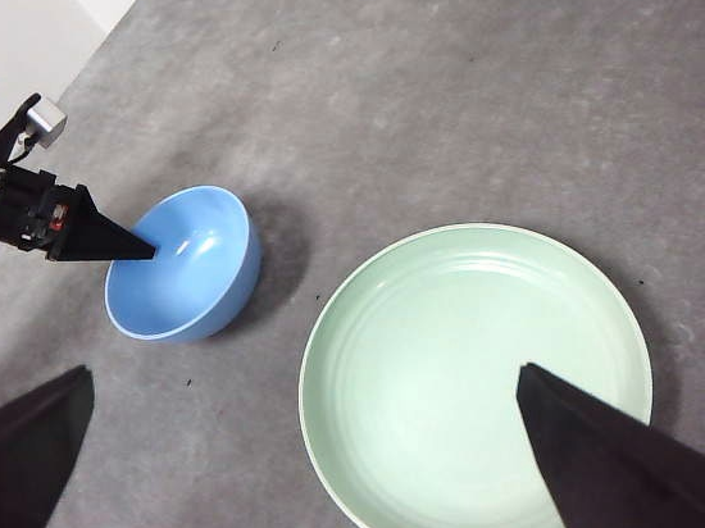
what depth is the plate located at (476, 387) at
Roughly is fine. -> 35 cm or so.
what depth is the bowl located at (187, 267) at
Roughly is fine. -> 50 cm or so.
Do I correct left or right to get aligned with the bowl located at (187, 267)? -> left
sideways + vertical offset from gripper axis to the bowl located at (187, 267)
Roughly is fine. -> Move 10 cm to the left and 13 cm down.
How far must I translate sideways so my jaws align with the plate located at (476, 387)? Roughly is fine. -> Something like 10 cm to the right.
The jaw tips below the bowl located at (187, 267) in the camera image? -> Yes.
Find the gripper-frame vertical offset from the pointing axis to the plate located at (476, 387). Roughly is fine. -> Around 13 cm down, I think.
